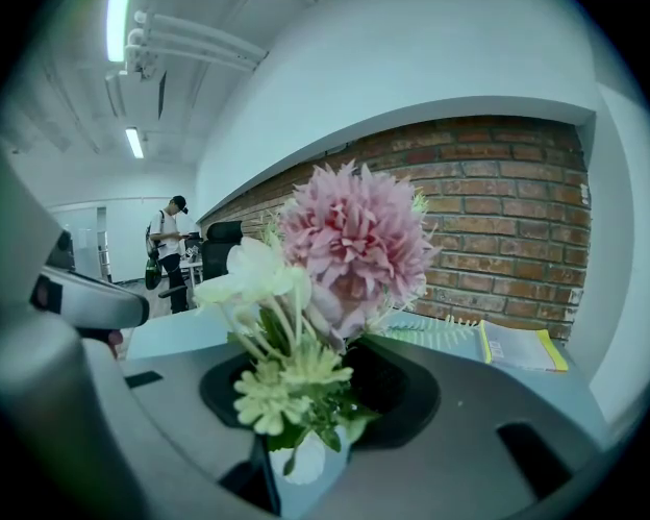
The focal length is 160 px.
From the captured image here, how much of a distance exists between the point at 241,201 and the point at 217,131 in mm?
1575

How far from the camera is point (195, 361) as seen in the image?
0.045m

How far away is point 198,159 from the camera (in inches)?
115.15

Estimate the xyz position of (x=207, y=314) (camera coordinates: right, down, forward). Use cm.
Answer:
(-43.9, 20.6, 49.5)

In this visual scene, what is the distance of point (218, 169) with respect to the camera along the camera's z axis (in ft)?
5.077

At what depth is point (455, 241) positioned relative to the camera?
411mm

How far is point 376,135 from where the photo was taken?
20.28 inches

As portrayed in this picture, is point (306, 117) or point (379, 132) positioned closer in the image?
point (379, 132)

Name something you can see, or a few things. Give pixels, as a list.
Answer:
- person [170, 239]
- bouquet [351, 246]
- vase [304, 459]

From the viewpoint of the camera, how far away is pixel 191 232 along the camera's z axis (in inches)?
118.20

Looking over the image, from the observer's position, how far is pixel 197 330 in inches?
15.31

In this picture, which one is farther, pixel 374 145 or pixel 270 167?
pixel 270 167

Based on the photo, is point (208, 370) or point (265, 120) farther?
point (265, 120)

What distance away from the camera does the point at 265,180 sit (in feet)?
3.543

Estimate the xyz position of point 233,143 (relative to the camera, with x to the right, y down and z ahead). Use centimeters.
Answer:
(-88.4, -113.0, 118.1)

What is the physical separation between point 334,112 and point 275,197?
67.0 cm

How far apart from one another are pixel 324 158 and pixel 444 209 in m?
0.586

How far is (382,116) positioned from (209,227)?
137.5 cm
